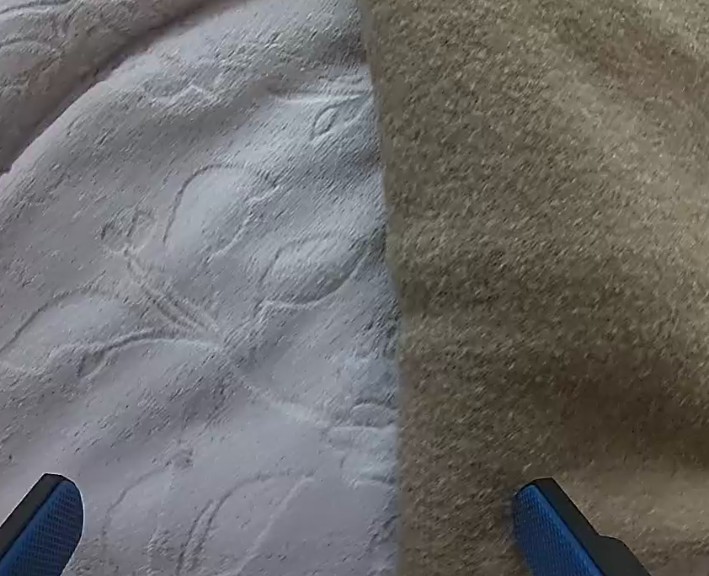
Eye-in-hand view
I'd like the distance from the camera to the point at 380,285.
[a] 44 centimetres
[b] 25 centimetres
b

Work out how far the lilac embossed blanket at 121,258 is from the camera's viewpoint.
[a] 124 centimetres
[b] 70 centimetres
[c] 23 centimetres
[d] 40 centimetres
c

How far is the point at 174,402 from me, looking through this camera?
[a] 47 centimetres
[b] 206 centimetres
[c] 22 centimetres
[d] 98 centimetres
c

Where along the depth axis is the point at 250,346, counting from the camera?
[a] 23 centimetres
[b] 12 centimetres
a

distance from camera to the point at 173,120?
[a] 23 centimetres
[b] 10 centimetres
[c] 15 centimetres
a

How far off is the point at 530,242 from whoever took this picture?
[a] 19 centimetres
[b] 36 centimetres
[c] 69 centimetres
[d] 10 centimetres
a

